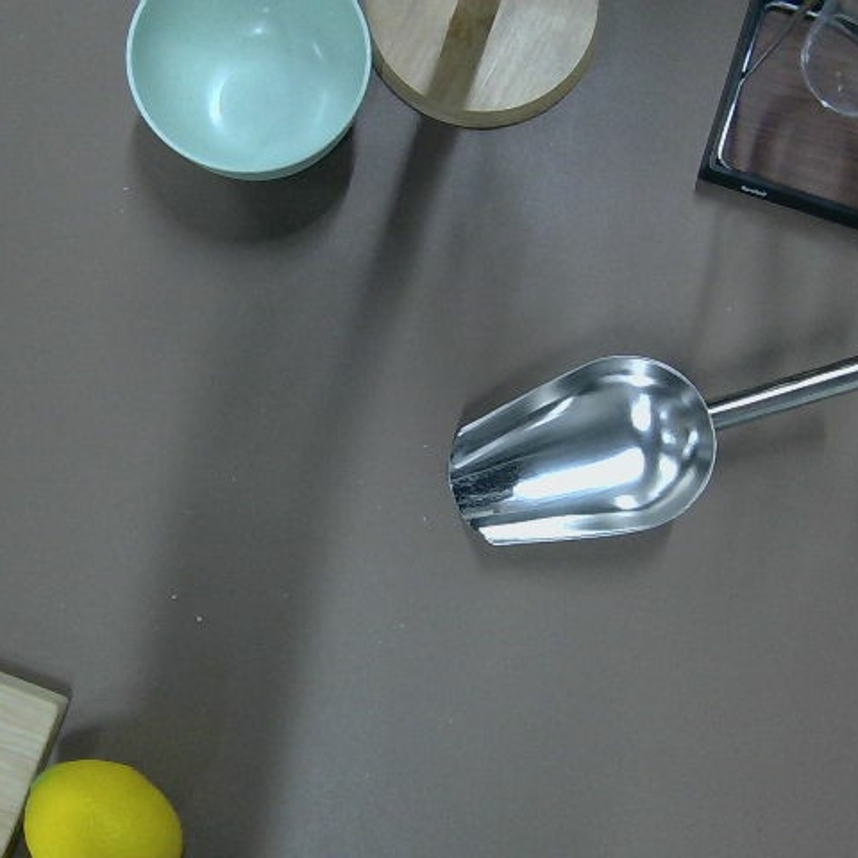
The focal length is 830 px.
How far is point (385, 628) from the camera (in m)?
0.48
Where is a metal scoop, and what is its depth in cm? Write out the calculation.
Location: (601, 451)
Opposite edges: (658, 361), (673, 518)
Span in the image = sqrt((673 - 658)^2 + (518 - 361)^2) = 158 px
Real span: about 8.7 cm
Depth = focal length * real span / span in the image = 830 * 8.7 / 158 = 45.7 cm
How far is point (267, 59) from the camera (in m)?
0.50
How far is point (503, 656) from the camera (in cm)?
48.2
